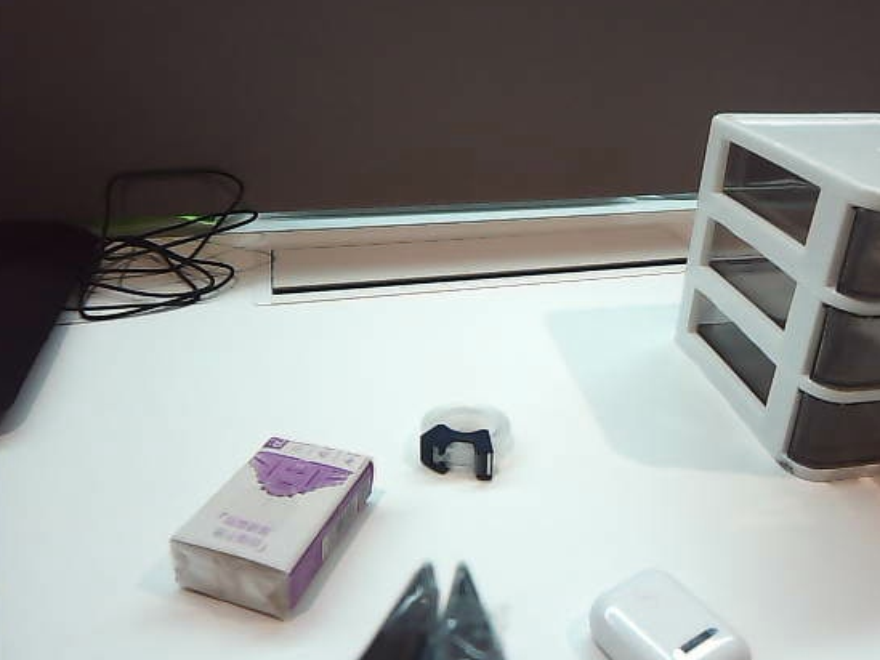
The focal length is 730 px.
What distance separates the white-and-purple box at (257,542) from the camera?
Roughly 28.8 centimeters.

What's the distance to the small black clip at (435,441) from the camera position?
Roughly 37.0 centimeters.

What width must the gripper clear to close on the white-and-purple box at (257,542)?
Roughly 7.5 centimeters.

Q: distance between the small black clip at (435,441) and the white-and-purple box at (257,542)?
Roughly 10.5 centimeters.

